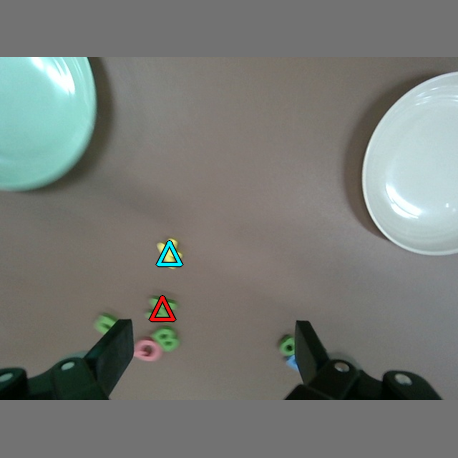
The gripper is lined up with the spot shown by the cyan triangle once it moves 6 cm left and 2 cm up.
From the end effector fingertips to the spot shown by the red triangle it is 21 cm.
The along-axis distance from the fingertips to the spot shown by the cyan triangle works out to 17 cm.
